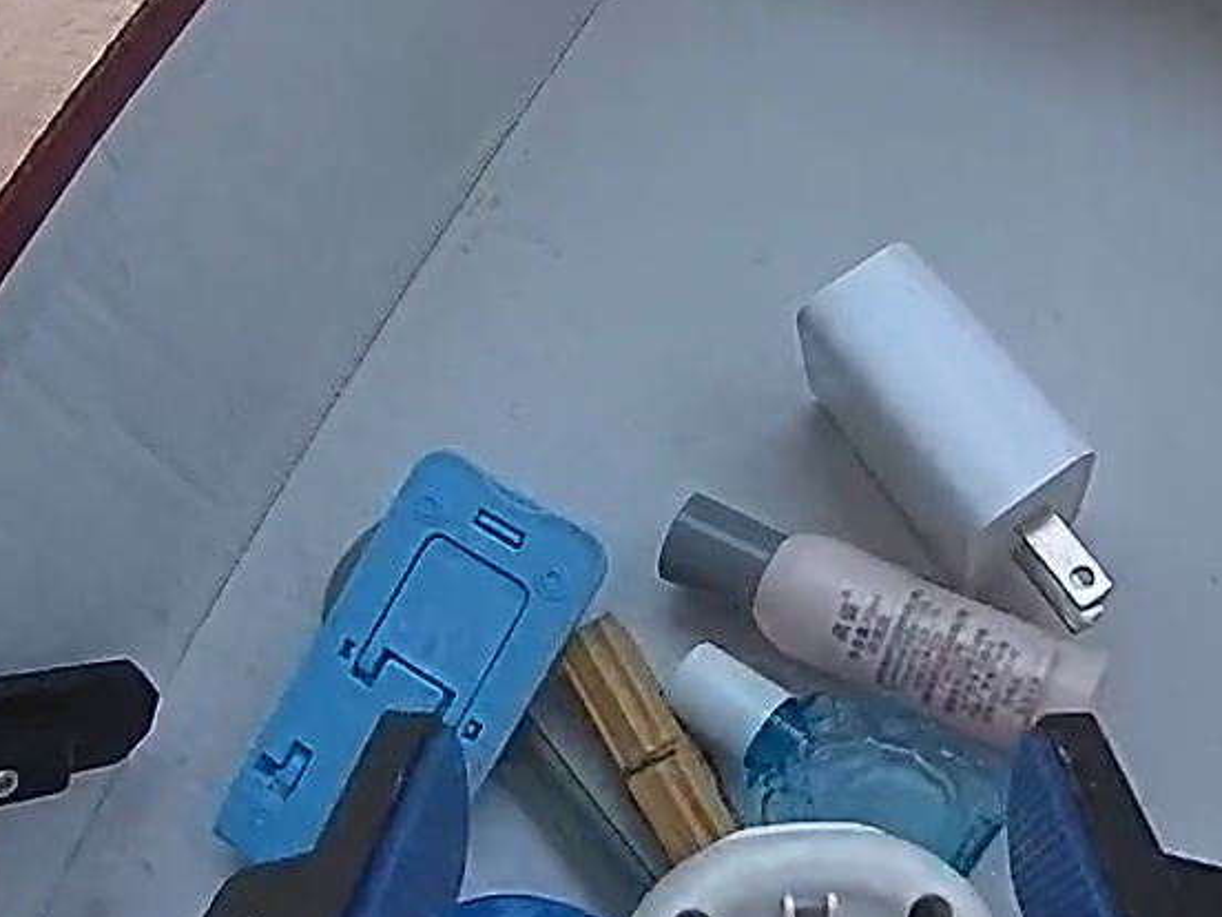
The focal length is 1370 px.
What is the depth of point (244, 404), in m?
0.23
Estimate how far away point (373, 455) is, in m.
0.25
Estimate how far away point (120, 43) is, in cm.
16.9
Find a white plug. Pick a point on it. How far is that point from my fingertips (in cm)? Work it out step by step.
Where the fingertips would meet: at (743, 770), depth ~ 12.9 cm
White plug: at (928, 399), depth ~ 20.1 cm
Forward = object depth - fingertip depth = 20.1 - 12.9 = 7.2 cm
Right of the fingertips ~ 2.8 cm
Down from the fingertips ~ -3.6 cm
Straight-line distance = sqrt(forward**2 + right**2 + down**2) = sqrt(7.2**2 + 2.8**2 + (-3.6)**2) = 8.5 cm
